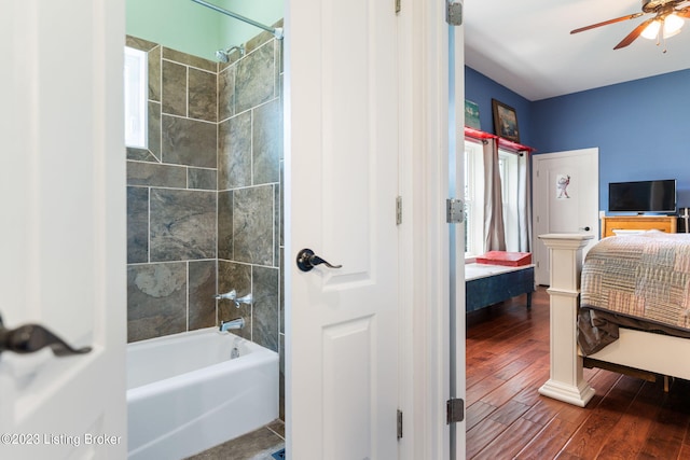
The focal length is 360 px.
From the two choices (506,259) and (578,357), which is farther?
(506,259)

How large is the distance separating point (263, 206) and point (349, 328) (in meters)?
1.14

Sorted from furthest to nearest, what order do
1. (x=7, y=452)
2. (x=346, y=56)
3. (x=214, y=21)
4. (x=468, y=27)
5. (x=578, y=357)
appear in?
(x=468, y=27)
(x=214, y=21)
(x=578, y=357)
(x=346, y=56)
(x=7, y=452)

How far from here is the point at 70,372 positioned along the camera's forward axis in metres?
0.49

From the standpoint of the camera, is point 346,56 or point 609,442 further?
point 609,442

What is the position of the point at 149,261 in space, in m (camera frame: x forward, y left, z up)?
(2.26, 1.22, -0.19)

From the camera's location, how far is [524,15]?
331 centimetres

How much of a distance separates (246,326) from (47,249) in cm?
191

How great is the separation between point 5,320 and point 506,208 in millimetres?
5761

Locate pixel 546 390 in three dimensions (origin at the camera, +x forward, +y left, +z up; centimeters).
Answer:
(222, -122, -98)

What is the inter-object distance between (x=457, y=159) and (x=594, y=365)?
164 cm

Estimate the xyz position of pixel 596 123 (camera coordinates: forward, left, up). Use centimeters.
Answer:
(524, -362, 153)

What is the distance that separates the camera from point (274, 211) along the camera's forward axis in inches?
79.7

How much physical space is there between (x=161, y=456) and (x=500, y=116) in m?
5.10

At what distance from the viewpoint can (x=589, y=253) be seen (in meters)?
2.09

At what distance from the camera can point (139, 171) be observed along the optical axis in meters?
2.23

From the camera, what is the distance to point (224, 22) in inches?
99.0

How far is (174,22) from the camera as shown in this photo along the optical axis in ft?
7.77

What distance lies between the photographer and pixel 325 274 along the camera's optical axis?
1106mm

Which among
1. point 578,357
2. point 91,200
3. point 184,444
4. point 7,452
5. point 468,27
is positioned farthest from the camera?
point 468,27

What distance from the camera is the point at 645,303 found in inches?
72.7

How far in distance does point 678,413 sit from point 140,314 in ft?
10.2

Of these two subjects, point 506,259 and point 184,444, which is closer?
point 184,444
